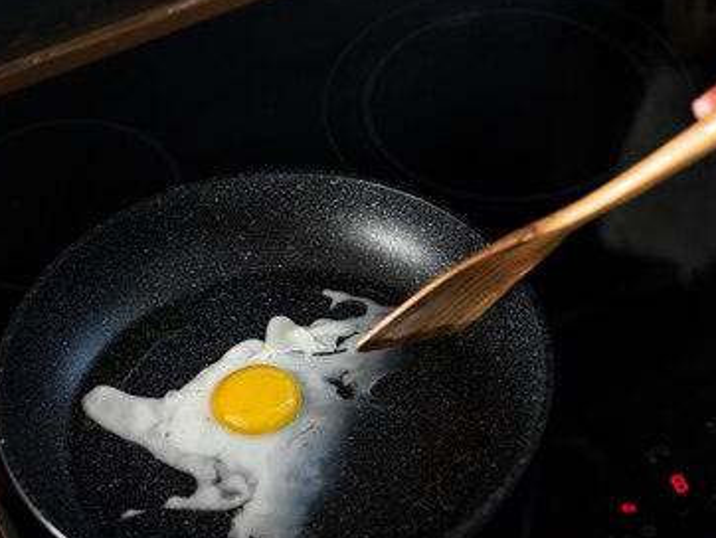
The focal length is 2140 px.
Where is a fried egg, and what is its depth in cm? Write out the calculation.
Location: (256, 422)
Endpoints: (129, 513), (390, 351)
Apparent size = √((390 − 129)² + (513 − 351)²) = 307 px
True size ≈ 15.2 cm
Depth = focal length × true size / apparent size = 2140 × 15.2 / 307 = 106.0 cm
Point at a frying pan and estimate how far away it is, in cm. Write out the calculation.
Location: (218, 303)
Endpoints: (16, 315), (507, 493)
Apparent size = √((507 − 16)² + (493 − 315)²) = 522 px
True size ≈ 26.1 cm
Depth = focal length × true size / apparent size = 2140 × 26.1 / 522 = 107.0 cm
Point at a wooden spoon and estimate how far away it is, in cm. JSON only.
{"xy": [637, 179], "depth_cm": 99.8}
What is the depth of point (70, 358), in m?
1.095
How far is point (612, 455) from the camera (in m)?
1.045
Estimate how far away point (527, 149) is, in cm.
120.0
